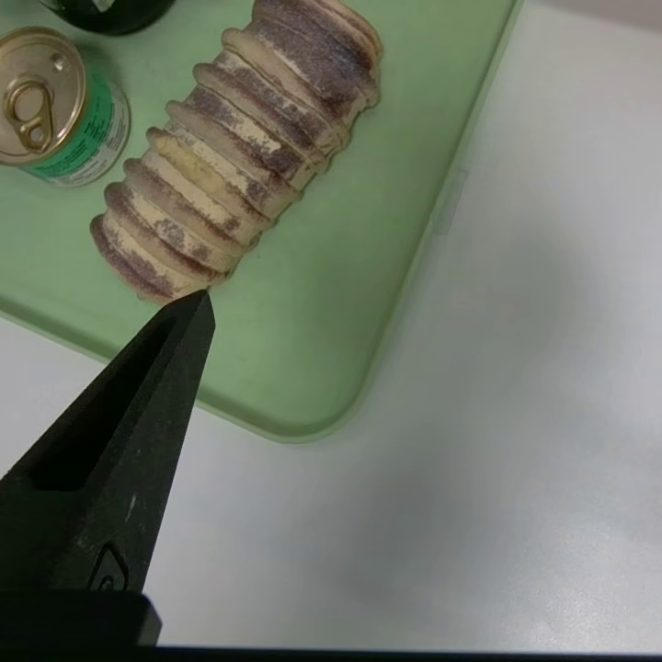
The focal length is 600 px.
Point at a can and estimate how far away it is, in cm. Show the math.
Location: (45, 107)
Edge pixels: (23, 169), (72, 43)
Apparent span = √((72 - 23)² + (169 - 43)²) = 135 px
Actual span ≈ 6.2 cm
Distance from the camera = focal length · actual span / apparent span = 600 · 6.2 / 135 = 27.6 cm
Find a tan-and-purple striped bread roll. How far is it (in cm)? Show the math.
Location: (254, 134)
Edge pixels: (183, 100), (299, 197)
Apparent span = √((299 - 183)² + (197 - 100)²) = 151 px
Actual span ≈ 6.2 cm
Distance from the camera = focal length · actual span / apparent span = 600 · 6.2 / 151 = 24.6 cm
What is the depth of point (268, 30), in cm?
24.6
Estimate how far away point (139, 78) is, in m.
0.301
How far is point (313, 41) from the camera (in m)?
0.244
